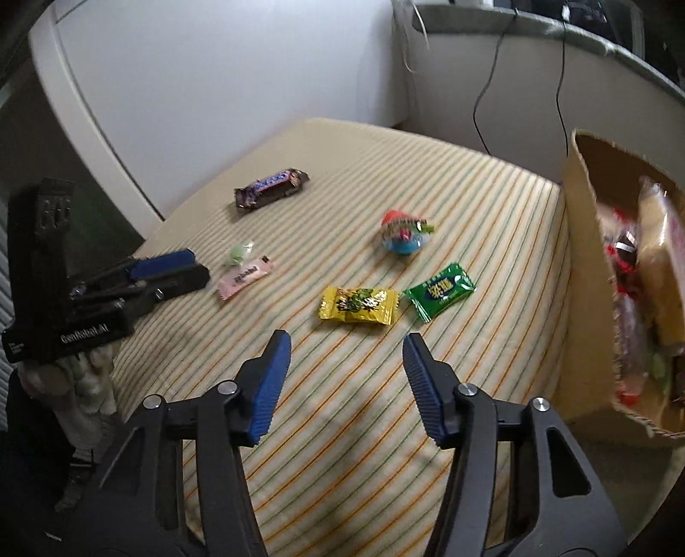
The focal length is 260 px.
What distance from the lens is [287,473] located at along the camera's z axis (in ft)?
0.371

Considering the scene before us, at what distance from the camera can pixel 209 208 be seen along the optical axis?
0.292m

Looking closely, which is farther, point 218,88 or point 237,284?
point 218,88

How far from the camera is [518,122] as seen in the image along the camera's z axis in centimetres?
38.7

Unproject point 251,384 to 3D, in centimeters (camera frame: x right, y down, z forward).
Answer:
(-3.1, 3.8, 7.8)

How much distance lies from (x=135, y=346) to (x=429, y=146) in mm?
377

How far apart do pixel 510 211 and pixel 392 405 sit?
18.2 centimetres

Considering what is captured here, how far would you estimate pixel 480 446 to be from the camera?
1.92 inches

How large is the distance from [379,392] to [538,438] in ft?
0.320

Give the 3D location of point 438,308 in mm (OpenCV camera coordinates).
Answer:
(59, 23, 156)

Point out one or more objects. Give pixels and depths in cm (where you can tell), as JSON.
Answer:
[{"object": "yellow packet", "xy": [358, 304], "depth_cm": 16.4}, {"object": "cardboard box", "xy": [587, 274]}, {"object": "green wrapped candy", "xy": [239, 252], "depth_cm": 22.9}, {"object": "red-blue candy", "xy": [405, 235], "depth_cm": 17.7}, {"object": "green packet", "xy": [441, 289], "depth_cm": 16.1}, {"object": "pink packet", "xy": [245, 276], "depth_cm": 20.5}]

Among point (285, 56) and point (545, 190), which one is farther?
point (285, 56)

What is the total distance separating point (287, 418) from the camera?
13.4cm

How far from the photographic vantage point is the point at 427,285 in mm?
165

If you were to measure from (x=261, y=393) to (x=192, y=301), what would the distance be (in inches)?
6.64

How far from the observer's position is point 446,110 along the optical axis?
0.499 metres

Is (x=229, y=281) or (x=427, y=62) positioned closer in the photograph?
(x=229, y=281)

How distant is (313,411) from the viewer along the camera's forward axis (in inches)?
5.29
